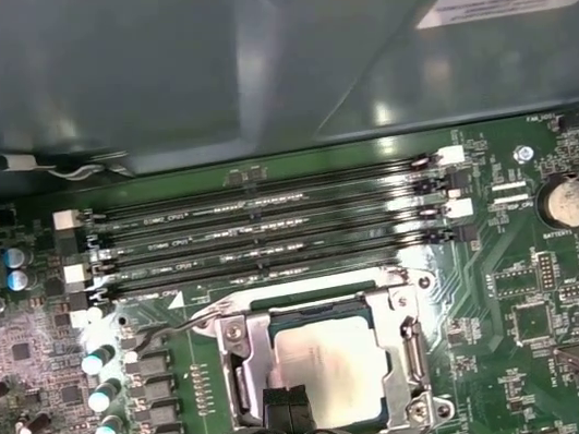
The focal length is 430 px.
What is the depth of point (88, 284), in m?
0.162
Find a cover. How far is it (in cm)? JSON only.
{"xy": [258, 348], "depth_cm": 17.2}
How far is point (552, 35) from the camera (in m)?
0.094
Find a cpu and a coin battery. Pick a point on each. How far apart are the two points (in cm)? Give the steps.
Cpu: at (334, 369), depth ≈ 17.3 cm
Coin battery: at (564, 201), depth ≈ 17.9 cm
Offset in the image plane ≈ 11.9 cm
Depth offset = 17.9 − 17.3 = 0.6 cm
Distance = √(offset in the image plane² + depth offset²) = √(11.9² + 0.6²) = 11.9 cm
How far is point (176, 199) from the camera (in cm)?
17.5
